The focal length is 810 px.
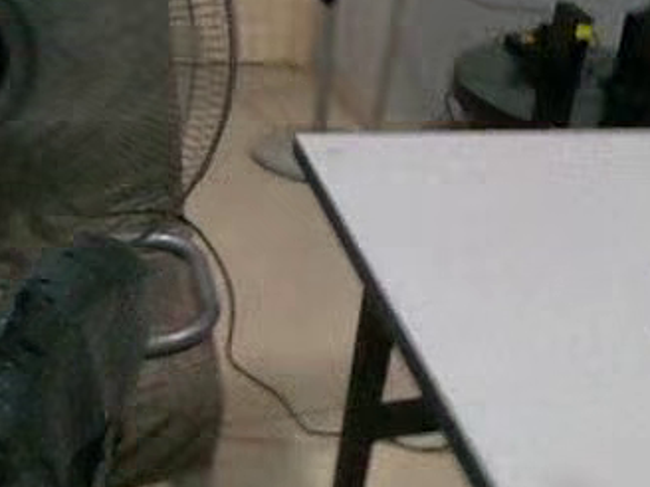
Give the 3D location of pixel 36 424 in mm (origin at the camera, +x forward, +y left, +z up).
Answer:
(71, 25, -16)

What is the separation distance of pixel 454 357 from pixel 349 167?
0.188 m

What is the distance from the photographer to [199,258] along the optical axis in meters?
0.865

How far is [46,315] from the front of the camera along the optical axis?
77 mm

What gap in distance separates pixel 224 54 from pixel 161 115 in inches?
2.97

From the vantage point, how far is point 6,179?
68.8 cm

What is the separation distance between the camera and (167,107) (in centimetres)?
68.3

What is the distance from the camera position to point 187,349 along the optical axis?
2.487 feet

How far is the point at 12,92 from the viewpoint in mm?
645

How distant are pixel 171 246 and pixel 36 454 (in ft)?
2.629

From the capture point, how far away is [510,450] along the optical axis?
31.8cm

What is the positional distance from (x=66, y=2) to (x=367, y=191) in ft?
1.000

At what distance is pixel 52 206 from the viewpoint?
711mm

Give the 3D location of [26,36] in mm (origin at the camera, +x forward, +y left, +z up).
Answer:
(627, 233, 162)

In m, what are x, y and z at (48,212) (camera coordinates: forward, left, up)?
(0.713, 0.242, 0.028)

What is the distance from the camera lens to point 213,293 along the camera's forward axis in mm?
815
